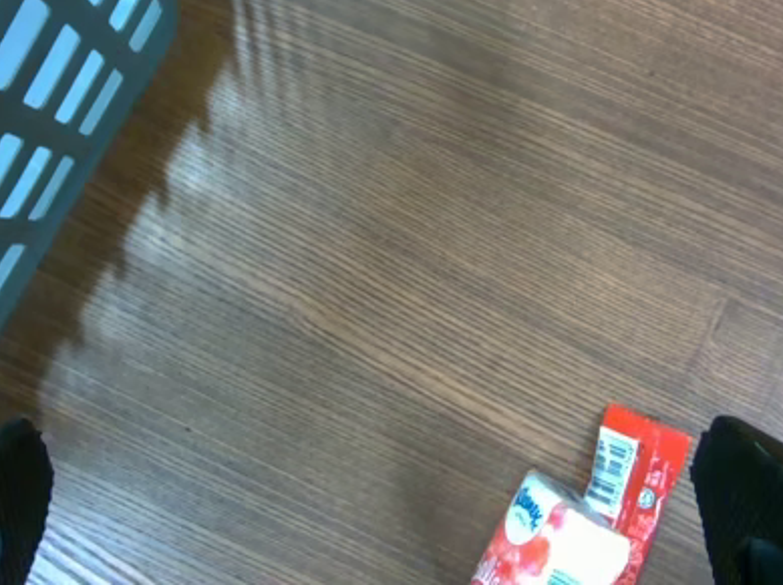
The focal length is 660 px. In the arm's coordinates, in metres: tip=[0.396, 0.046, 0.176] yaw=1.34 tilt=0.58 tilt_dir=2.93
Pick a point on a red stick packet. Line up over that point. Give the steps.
Red stick packet: pixel (641, 457)
Going straight down, the gripper lands at: (377, 358)
Offset right in the picture ≈ 0.110 m
Offset up in the picture ≈ -0.038 m
Picture right, in the arm's axes = (cos(yaw), sin(yaw)) = (cos(1.34), sin(1.34)) = (0.229, 0.973)
Picture up, in the arm's axes = (-sin(yaw), cos(yaw)) = (-0.973, 0.229)
Move = offset right * picture right + offset up * picture up = 0.110 * (0.229, 0.973) + (-0.038) * (-0.973, 0.229) = (0.062, 0.098) m
Target = tip + move = (0.396, 0.046) + (0.062, 0.098) = (0.458, 0.144) m
Distance to move = sqrt(0.062^2 + 0.098^2) = 0.116 m
Lined up already (within 0.02 m)? 0.116 >= 0.02, so no
